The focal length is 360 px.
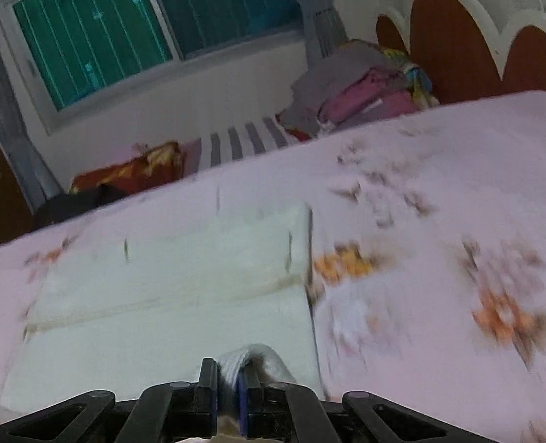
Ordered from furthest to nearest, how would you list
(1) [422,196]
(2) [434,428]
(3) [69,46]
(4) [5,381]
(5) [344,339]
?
(3) [69,46]
(1) [422,196]
(4) [5,381]
(5) [344,339]
(2) [434,428]

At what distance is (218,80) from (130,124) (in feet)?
1.886

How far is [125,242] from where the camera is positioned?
22.52 inches

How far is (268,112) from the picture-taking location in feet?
6.913

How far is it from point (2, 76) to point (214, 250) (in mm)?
2110

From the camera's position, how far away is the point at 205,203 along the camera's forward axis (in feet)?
2.016

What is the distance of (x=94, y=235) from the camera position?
24.73 inches

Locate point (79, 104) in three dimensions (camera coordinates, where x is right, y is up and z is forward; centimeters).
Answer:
(-112.6, 75.0, 191.8)

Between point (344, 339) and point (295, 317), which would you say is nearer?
point (344, 339)

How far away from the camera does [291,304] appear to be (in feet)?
1.183

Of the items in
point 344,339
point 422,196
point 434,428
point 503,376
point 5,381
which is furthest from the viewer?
point 422,196

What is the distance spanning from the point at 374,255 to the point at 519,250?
0.176 metres

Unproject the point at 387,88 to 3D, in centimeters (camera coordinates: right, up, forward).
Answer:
(48.9, 57.0, 142.5)

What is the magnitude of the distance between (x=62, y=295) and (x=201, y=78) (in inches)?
69.30

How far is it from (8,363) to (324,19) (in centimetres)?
211.2

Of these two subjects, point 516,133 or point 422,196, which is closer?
point 422,196

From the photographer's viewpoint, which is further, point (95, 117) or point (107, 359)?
point (95, 117)

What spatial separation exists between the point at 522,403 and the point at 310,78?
1.799 m

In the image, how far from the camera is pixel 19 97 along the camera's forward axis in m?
1.767

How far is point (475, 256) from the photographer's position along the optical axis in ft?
1.171

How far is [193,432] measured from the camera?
8.4cm

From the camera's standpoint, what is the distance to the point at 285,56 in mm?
1979

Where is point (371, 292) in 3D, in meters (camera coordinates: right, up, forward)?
(0.100, -0.069, 0.357)
